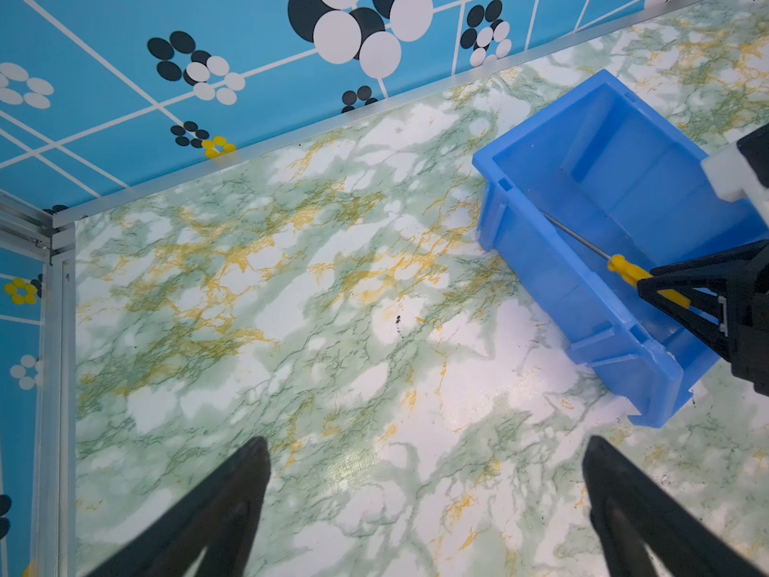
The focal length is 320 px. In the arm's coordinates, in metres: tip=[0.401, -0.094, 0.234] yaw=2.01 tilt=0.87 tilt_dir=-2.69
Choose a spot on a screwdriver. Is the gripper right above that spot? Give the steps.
Screwdriver: pixel (629, 271)
Spot straight below the gripper: (421, 431)
Error right in the image ≈ 0.189 m
Error up in the image ≈ 0.125 m
Image right, in the arm's axes = (cos(yaw), sin(yaw)) = (cos(2.01), sin(2.01)) = (-0.425, 0.905)
Image up, in the arm's axes = (-sin(yaw), cos(yaw)) = (-0.905, -0.425)
Move = error right × image right + error up × image up = 0.189 × (-0.425, 0.905) + 0.125 × (-0.905, -0.425) = (-0.193, 0.118) m
Target = tip + move = (0.401, -0.094) + (-0.193, 0.118) = (0.208, 0.024) m
Distance to move = √((-0.193)² + 0.118²) = 0.226 m
Lined up (within 0.02 m)? 0.226 ≥ 0.02, so no
